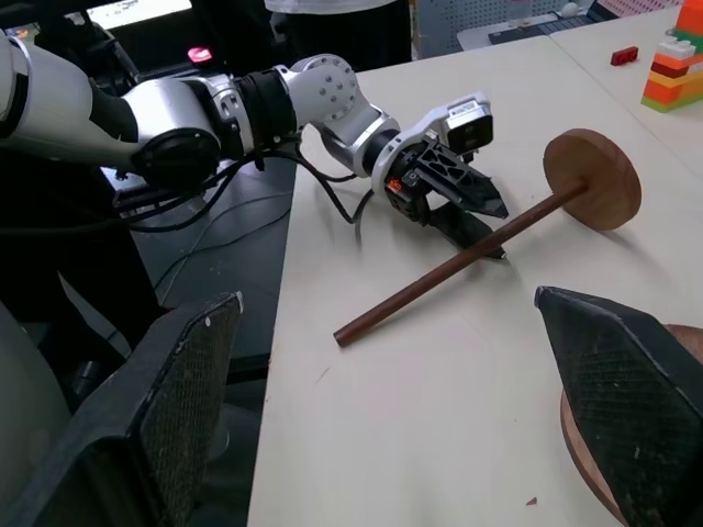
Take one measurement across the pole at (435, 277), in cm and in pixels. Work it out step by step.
Physical size ≈ 22.5 cm
Opposite edges: (337, 340), (583, 183)
Apparent size = √((583 - 337)² + (340 - 183)²) = 292 px
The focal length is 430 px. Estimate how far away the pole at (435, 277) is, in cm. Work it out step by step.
Distance from the camera = focal length · physical size / apparent size = 430 · 22.5 / 292 = 33.1 cm
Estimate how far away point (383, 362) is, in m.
0.31
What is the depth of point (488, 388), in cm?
27.8
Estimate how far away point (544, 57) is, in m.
0.61
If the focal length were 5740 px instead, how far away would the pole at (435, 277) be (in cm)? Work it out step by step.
Distance from the camera = focal length · physical size / apparent size = 5740 · 22.5 / 292 = 442.3 cm
